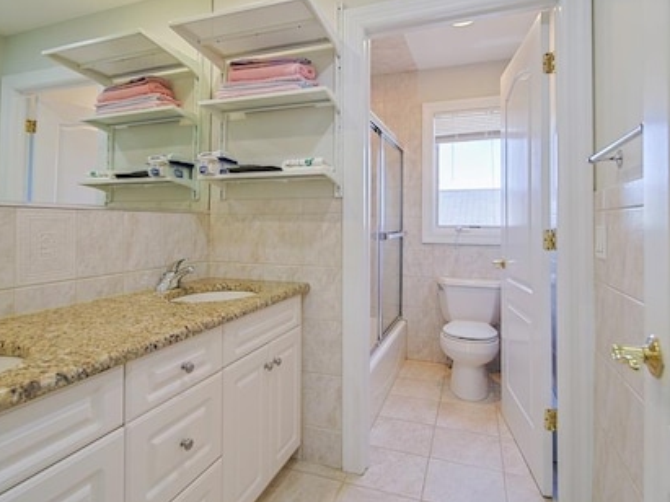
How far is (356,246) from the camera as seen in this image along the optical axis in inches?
70.9

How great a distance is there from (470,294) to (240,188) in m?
1.94

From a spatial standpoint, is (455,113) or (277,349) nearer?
(277,349)

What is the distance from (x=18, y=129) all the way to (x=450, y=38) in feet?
8.77

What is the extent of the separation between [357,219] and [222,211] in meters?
0.74

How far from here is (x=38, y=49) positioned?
1.15m

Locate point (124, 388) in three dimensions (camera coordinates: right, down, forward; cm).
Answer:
(-50, 32, 91)

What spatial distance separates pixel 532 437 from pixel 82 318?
1.95 m

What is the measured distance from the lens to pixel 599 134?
1.48 m

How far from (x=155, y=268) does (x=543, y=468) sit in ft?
6.16

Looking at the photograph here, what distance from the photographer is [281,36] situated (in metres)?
1.71

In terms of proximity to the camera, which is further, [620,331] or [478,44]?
[478,44]

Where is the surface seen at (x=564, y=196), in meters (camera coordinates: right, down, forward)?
(0.90, -0.23, 1.58)

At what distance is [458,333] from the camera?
268 centimetres

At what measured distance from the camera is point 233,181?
6.40ft

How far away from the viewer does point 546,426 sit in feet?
5.78

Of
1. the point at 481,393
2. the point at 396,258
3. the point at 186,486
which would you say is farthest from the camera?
the point at 396,258

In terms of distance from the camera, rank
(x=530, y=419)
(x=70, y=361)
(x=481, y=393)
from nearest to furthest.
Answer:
(x=70, y=361) → (x=530, y=419) → (x=481, y=393)

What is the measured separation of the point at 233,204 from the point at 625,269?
1620mm

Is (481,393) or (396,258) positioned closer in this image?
(481,393)

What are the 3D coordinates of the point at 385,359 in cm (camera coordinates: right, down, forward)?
(31, 70, 267)

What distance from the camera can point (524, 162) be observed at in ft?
6.50

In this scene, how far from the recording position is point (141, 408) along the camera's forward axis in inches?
37.8
